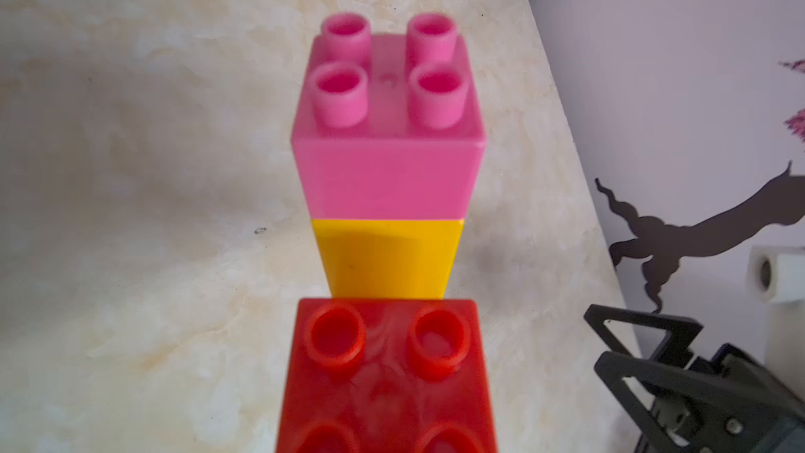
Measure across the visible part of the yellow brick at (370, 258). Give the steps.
Physical span ≈ 3.1 cm
Edges: (322, 258), (454, 259)
Span in the image = √((454 - 322)² + (259 - 258)²) = 132 px
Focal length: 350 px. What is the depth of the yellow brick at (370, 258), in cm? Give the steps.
Distance = focal length · physical span / span in the image = 350 · 3.1 / 132 = 8.2 cm
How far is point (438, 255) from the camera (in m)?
0.080
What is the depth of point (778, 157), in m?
0.483
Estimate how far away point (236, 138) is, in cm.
22.5
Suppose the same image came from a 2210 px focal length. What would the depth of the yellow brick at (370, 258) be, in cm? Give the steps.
Distance = focal length · physical span / span in the image = 2210 · 3.1 / 132 = 51.9 cm
